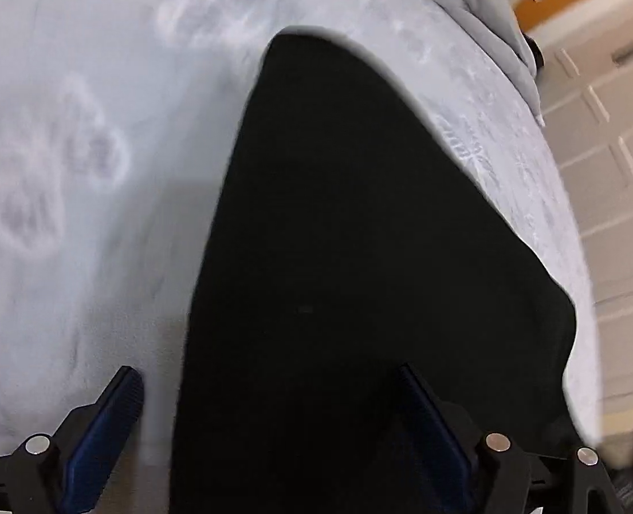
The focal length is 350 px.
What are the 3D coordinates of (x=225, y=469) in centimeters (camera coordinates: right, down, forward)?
(-2.6, 6.4, 9.1)

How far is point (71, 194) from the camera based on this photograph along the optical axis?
0.345 ft

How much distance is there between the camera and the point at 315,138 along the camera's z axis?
156 mm

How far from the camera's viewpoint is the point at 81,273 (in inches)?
3.98

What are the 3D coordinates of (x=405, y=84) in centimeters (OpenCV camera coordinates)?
(9.2, -16.8, 31.2)

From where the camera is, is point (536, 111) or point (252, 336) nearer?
point (252, 336)

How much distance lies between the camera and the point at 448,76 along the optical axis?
436mm

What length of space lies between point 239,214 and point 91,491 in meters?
0.101

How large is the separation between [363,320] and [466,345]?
0.073 meters

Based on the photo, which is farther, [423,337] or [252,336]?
[423,337]

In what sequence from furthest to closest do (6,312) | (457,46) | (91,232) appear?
(457,46) → (91,232) → (6,312)

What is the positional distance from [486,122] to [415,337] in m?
0.453

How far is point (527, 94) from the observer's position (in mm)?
1005

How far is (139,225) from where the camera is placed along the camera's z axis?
0.392 ft

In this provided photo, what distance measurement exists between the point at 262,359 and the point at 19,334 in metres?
0.081

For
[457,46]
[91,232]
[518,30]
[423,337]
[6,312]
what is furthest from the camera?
[518,30]

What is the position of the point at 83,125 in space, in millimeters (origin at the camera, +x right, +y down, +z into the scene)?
(-92, -55, 114)

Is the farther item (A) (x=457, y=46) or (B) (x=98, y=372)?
(A) (x=457, y=46)

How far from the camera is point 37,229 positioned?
3.70 inches

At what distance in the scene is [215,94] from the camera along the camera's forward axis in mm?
163

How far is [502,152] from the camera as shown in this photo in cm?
46.3

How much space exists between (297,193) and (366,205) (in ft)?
0.115

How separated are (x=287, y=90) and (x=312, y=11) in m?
0.170
